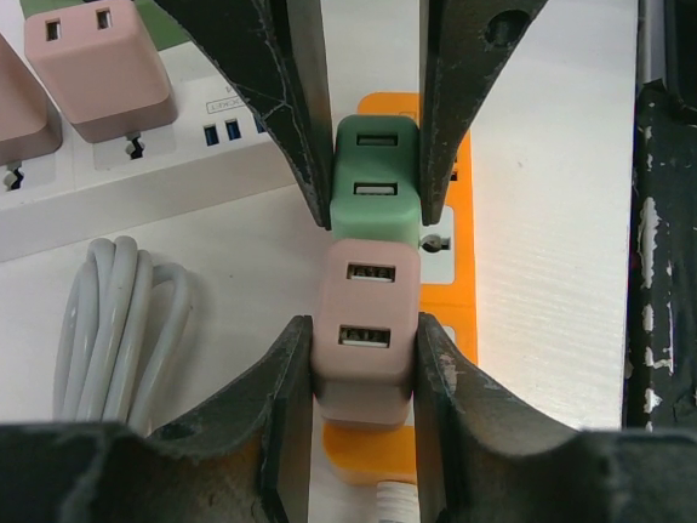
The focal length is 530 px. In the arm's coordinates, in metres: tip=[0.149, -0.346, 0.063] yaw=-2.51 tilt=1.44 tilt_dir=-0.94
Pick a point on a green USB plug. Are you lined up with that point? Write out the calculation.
Green USB plug: at (376, 181)
Going straight down, the gripper lands at: (366, 325)
Offset right in the picture ≈ 0.004 m
Offset up in the picture ≈ 0.033 m
Picture right, in the arm's axes = (cos(yaw), sin(yaw)) = (cos(-2.51), sin(-2.51)) = (-0.807, -0.590)
Picture up, in the arm's axes = (-sin(yaw), cos(yaw)) = (0.590, -0.807)
Move = offset right × picture right + offset up × picture up = 0.004 × (-0.807, -0.590) + 0.033 × (0.590, -0.807) = (0.016, -0.029) m
Target = tip + move = (0.149, -0.346) + (0.016, -0.029) = (0.165, -0.375) m
Length of the move = √(0.016² + (-0.029)²) = 0.033 m
Lined up (within 0.02 m)? 0.033 ≥ 0.02, so no
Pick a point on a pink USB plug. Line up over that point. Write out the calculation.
Pink USB plug: at (365, 327)
Going straight down, the gripper lands at: (366, 325)
Offset right in the picture ≈ 0.001 m
Offset up in the picture ≈ -0.011 m
Picture right, in the arm's axes = (cos(yaw), sin(yaw)) = (cos(-2.51), sin(-2.51)) = (-0.807, -0.590)
Picture up, in the arm's axes = (-sin(yaw), cos(yaw)) = (0.590, -0.807)
Move = offset right × picture right + offset up × picture up = 0.001 × (-0.807, -0.590) + (-0.011) × (0.590, -0.807) = (-0.007, 0.008) m
Target = tip + move = (0.149, -0.346) + (-0.007, 0.008) = (0.142, -0.338) m
Length of the move = √((-0.007)² + 0.008²) = 0.011 m
Lined up already (within 0.02 m)? 0.011 < 0.02, so yes
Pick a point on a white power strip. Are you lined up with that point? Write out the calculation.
White power strip: at (113, 168)
Going straight down, the gripper lands at: (366, 325)
Offset right in the picture ≈ -0.104 m
Offset up in the picture ≈ 0.083 m
Picture right, in the arm's axes = (cos(yaw), sin(yaw)) = (cos(-2.51), sin(-2.51)) = (-0.807, -0.590)
Picture up, in the arm's axes = (-sin(yaw), cos(yaw)) = (0.590, -0.807)
Move = offset right × picture right + offset up × picture up = -0.104 × (-0.807, -0.590) + 0.083 × (0.590, -0.807) = (0.133, -0.006) m
Target = tip + move = (0.149, -0.346) + (0.133, -0.006) = (0.282, -0.352) m
Length of the move = √(0.133² + (-0.006)²) = 0.133 m
Lined up (within 0.02 m)? 0.133 ≥ 0.02, so no
